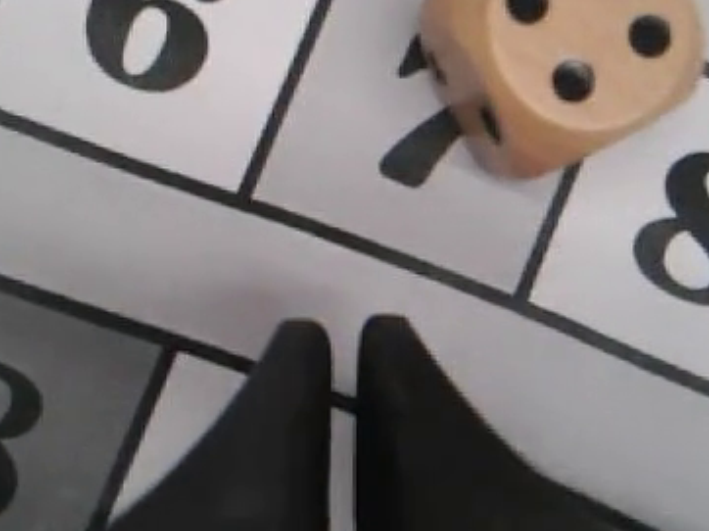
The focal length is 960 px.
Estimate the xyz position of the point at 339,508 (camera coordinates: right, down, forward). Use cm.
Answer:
(-0.2, 3.6, 14.9)

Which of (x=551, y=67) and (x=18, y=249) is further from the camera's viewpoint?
(x=18, y=249)

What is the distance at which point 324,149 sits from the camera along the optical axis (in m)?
0.147

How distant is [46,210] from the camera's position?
0.472 feet

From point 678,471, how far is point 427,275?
0.048 m

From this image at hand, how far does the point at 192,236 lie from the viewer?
0.146 m

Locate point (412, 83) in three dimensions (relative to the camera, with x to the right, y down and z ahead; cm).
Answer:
(0.9, -2.8, 14.8)

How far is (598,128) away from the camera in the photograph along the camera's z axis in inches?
4.85

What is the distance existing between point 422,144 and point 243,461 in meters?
0.076

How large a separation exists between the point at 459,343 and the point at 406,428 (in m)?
0.061

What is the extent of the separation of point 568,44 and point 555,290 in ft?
0.145

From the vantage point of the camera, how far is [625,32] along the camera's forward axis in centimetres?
12.2

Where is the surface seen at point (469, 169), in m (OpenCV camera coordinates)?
(0.018, -0.015, 0.150)

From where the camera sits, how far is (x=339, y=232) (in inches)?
5.84

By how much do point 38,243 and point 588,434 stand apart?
0.088m

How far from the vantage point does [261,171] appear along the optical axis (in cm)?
14.7

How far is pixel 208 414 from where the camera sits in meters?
0.148

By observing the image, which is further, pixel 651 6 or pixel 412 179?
pixel 412 179

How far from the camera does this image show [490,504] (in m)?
0.077

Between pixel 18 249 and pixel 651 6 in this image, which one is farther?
pixel 18 249
